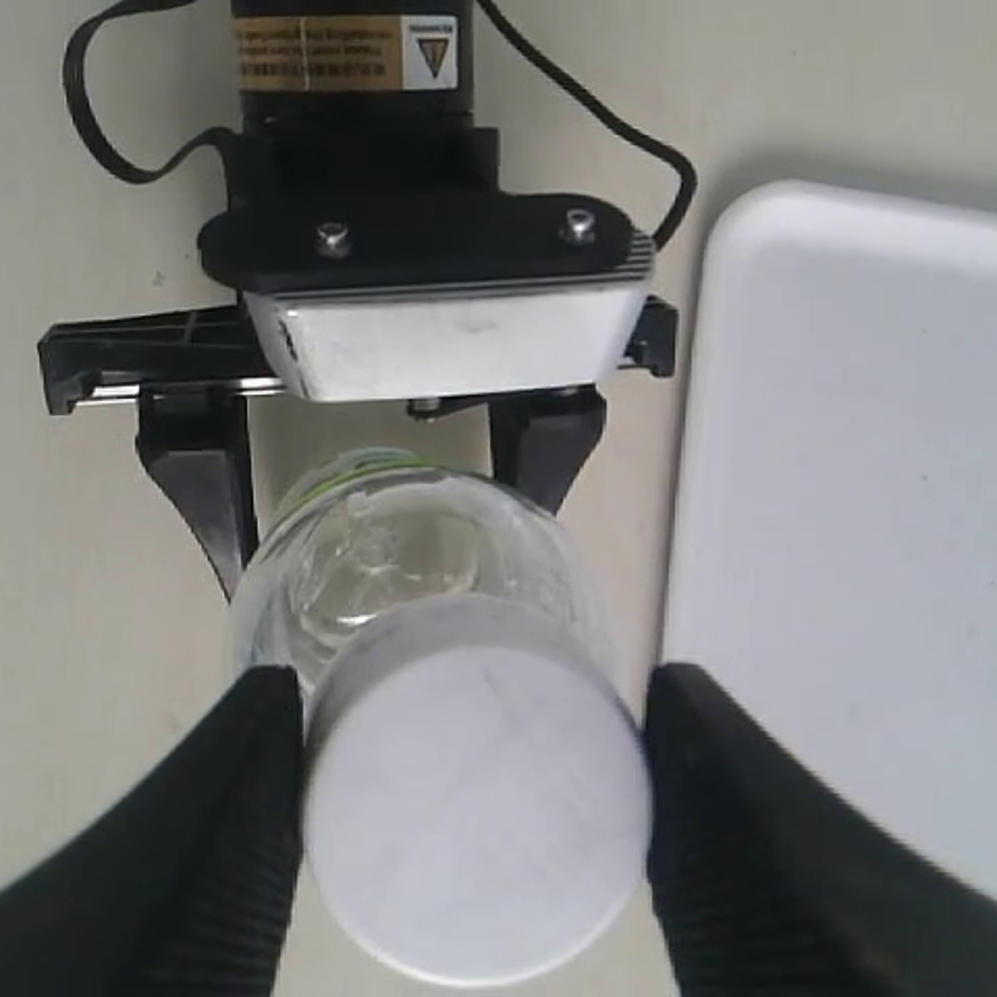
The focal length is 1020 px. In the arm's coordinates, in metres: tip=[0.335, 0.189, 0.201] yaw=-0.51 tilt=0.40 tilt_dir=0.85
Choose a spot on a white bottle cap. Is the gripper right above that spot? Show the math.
White bottle cap: pixel (460, 752)
Spot straight below the gripper: (397, 579)
Offset right in the picture ≈ -0.005 m, after correcting for the viewing angle (in raw pixels, the point is right of the landing spot)
Offset up in the picture ≈ 0.004 m
Picture right, in the arm's axes = (cos(yaw), sin(yaw)) = (cos(-0.51), sin(-0.51)) = (0.873, -0.488)
Picture up, in the arm's axes = (-sin(yaw), cos(yaw)) = (0.488, 0.873)
Move = offset right × picture right + offset up × picture up = -0.005 × (0.873, -0.488) + 0.004 × (0.488, 0.873) = (-0.002, 0.006) m
Target = tip + move = (0.335, 0.189) + (-0.002, 0.006) = (0.333, 0.195) m
Length of the move = √((-0.002)² + 0.006²) = 0.006 m
Lined up (within 0.02 m)? 0.006 < 0.02, so yes
